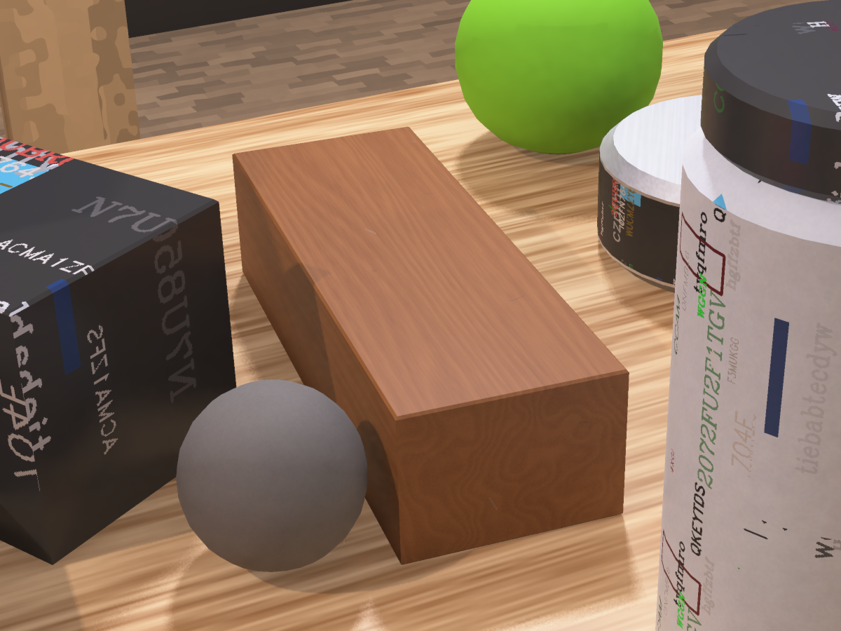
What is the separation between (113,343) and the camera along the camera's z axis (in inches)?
14.43

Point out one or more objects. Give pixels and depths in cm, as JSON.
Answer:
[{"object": "ball", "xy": [272, 475], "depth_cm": 34.1}]

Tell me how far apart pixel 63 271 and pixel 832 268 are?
0.572ft

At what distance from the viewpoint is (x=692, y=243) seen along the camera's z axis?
0.907 feet

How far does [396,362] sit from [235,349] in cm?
9.9

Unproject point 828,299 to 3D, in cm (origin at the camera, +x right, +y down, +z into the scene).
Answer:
(6.5, -0.2, 25.6)

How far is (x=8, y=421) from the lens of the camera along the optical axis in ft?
1.16

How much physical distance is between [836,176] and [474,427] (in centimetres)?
12.7

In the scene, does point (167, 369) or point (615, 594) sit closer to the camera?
point (615, 594)

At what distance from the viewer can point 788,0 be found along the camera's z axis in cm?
290.4

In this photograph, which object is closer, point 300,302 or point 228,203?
point 300,302

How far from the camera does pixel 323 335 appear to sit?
40.1cm

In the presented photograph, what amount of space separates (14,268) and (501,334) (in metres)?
0.11

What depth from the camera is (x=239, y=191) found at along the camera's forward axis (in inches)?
18.72

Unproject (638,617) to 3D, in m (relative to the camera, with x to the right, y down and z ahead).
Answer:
(0.047, 0.065, 0.349)

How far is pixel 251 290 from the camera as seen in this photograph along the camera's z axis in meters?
0.48

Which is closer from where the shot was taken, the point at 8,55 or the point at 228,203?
the point at 228,203

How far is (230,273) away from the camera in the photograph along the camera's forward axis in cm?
49.6
